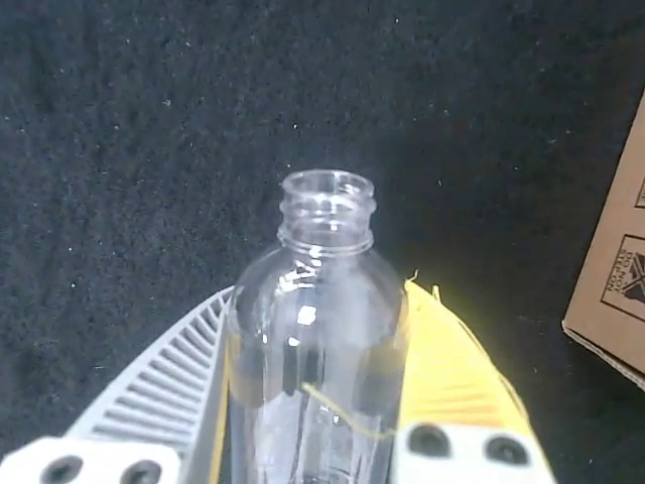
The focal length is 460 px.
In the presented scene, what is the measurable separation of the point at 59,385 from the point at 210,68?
0.411 feet

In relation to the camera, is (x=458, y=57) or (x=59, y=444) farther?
(x=458, y=57)

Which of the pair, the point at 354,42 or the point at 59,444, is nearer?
the point at 59,444

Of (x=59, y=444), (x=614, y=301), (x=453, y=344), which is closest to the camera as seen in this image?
(x=59, y=444)

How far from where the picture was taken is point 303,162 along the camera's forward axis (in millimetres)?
156

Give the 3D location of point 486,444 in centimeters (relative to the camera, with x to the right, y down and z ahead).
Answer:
(2.9, 3.4, 7.6)

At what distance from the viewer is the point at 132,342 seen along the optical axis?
165 mm

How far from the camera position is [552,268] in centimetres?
16.2

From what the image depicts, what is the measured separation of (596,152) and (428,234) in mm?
62

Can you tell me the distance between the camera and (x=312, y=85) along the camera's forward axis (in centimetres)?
15.2

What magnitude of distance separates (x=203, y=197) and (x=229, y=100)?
34mm

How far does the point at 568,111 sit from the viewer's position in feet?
0.51

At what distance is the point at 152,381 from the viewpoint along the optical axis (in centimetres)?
9.2

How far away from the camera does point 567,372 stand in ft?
0.55

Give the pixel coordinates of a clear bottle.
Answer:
[320, 303]

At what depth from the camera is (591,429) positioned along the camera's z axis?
0.17m

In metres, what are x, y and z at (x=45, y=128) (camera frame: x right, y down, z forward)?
(-0.089, -0.036, 0.154)

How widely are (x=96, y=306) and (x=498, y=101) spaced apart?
6.12 inches
